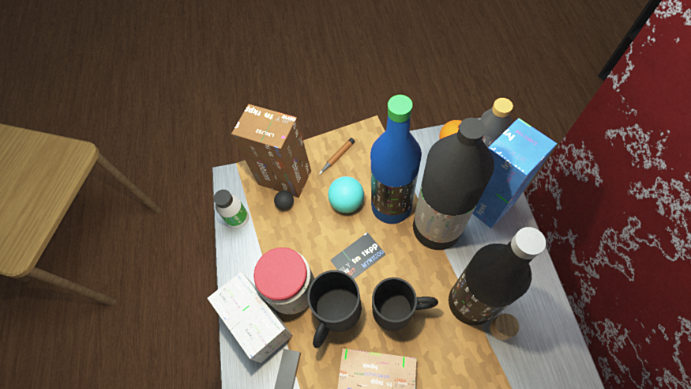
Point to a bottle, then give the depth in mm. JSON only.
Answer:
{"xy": [230, 209], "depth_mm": 734}

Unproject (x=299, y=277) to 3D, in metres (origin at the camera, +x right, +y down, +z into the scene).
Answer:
(-0.069, 0.126, 0.637)

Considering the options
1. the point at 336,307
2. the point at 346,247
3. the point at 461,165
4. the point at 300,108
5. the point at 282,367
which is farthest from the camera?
the point at 300,108

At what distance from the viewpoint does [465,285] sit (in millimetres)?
581

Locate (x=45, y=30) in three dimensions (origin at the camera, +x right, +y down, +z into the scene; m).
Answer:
(-1.585, -0.865, 2.225)

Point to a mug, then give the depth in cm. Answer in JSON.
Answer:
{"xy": [334, 304], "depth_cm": 71.8}

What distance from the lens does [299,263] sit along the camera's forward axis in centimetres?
64.7

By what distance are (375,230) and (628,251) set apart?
542mm

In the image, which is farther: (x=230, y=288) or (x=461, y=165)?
(x=230, y=288)

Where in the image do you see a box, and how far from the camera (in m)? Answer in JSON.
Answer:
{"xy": [512, 169], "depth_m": 0.601}

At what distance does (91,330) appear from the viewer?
1511 mm

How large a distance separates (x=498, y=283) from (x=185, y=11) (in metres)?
2.264

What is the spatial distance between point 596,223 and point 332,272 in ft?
2.213

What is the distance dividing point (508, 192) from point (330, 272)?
299 mm

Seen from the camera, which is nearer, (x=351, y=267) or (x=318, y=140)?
(x=351, y=267)

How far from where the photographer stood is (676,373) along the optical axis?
806 mm

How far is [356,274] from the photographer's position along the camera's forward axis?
0.742 meters

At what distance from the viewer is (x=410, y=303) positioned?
2.293 ft

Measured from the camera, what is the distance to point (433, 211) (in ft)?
2.054

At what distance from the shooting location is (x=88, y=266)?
1.622 meters
